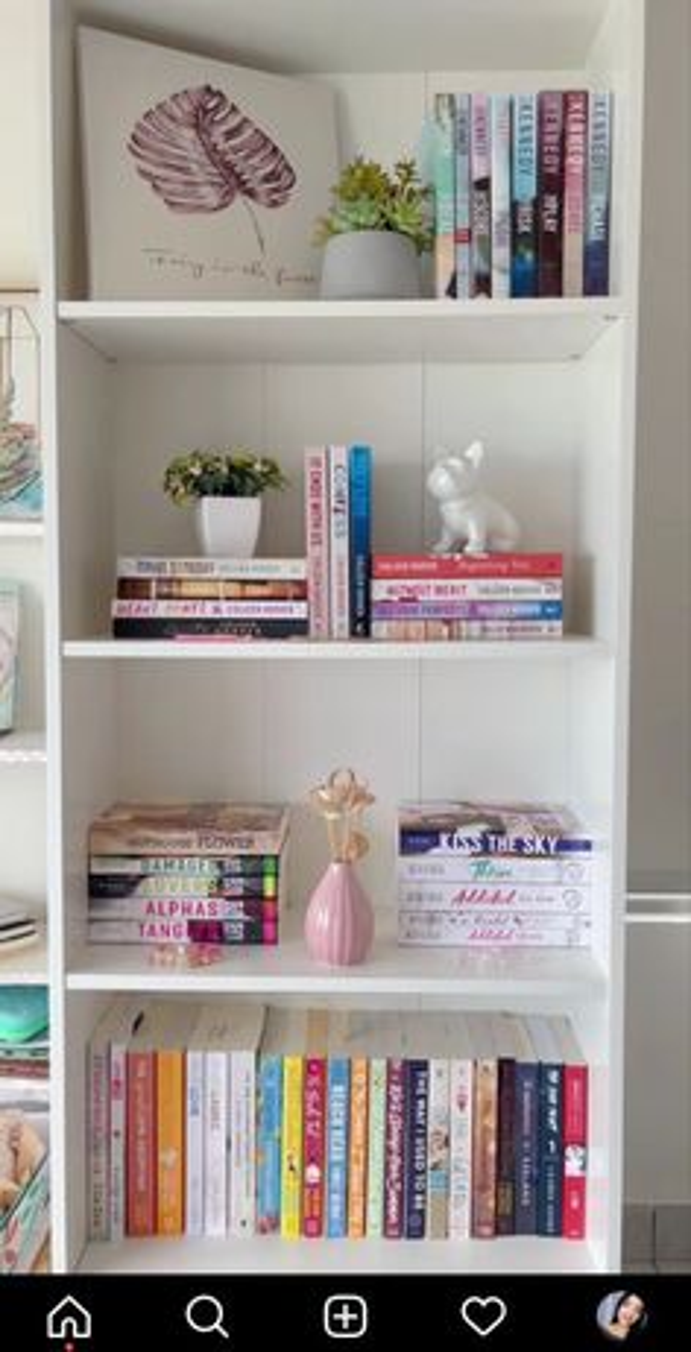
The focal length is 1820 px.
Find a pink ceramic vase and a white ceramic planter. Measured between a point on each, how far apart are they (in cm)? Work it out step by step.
Pink ceramic vase: pixel (338, 917), depth ~ 195.6 cm
White ceramic planter: pixel (370, 267), depth ~ 192.9 cm
Offset across the image ~ 69.3 cm
Depth offset = 195.6 - 192.9 = 2.7 cm
Total distance = sqrt(offset across the image**2 + depth offset**2) = sqrt(69.3**2 + 2.7**2) = 69.4 cm
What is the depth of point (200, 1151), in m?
2.045
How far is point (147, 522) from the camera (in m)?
2.167
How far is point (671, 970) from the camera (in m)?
2.312
